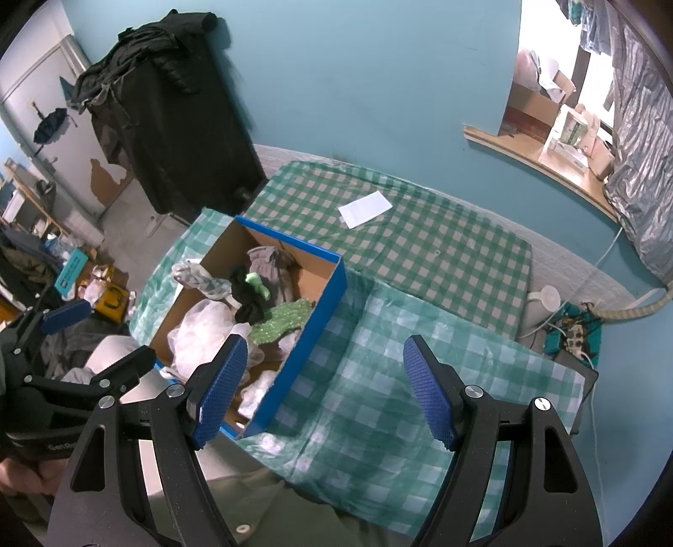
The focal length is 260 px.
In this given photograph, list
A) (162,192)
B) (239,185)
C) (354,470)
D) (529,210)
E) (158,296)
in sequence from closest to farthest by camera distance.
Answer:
(354,470), (158,296), (529,210), (162,192), (239,185)

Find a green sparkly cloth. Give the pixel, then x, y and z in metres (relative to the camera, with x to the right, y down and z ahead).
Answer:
(280, 322), at (-0.072, 0.079, 0.399)

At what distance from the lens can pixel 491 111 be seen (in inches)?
20.11

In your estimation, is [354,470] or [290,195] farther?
[290,195]

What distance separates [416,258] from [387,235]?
0.429ft

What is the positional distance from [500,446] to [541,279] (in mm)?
939

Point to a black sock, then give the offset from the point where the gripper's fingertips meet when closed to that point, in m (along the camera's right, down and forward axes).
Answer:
[248,301], offset (-0.126, 0.011, 0.277)

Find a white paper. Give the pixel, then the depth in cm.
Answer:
[365, 209], 98.0 cm

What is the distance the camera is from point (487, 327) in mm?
701

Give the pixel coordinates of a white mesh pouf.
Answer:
[202, 324]

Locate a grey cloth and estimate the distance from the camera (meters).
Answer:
(267,263), 0.465 meters

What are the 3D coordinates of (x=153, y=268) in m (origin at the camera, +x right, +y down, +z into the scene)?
(-1.183, -0.028, 1.499)

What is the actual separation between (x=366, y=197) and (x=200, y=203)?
77.6 cm

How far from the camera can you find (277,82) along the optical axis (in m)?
0.798

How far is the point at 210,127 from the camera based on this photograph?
3.105ft

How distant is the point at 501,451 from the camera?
289 mm

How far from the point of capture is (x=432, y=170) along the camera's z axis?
839 millimetres

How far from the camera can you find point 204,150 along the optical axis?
986 mm

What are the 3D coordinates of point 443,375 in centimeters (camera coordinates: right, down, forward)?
(4.4, 3.9, 8.5)

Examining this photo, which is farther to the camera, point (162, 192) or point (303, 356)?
point (162, 192)

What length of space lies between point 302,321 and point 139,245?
1.893 meters

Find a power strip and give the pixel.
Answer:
(574, 333)

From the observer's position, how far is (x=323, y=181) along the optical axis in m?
1.088
